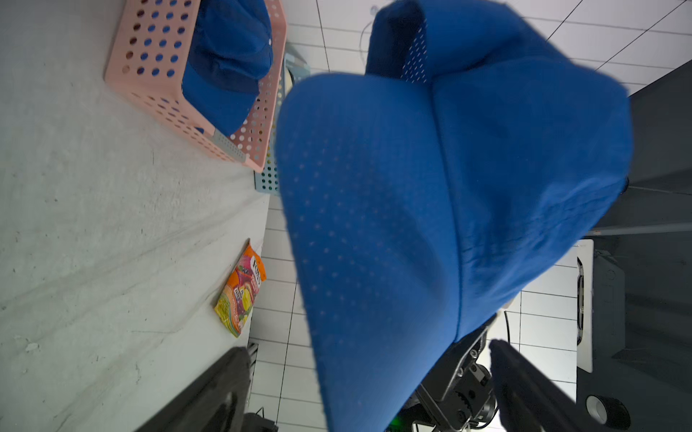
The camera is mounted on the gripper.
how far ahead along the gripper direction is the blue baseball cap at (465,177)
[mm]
23 mm
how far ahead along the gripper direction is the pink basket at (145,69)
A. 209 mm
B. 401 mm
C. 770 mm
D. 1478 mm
A. 209 mm
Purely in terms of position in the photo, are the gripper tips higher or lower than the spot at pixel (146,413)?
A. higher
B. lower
A. higher
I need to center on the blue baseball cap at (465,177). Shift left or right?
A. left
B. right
B. right
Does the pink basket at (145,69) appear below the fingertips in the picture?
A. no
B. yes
A. no
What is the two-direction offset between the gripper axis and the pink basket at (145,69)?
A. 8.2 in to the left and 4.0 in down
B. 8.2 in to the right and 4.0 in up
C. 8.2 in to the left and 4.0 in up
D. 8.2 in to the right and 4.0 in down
C. 8.2 in to the left and 4.0 in up
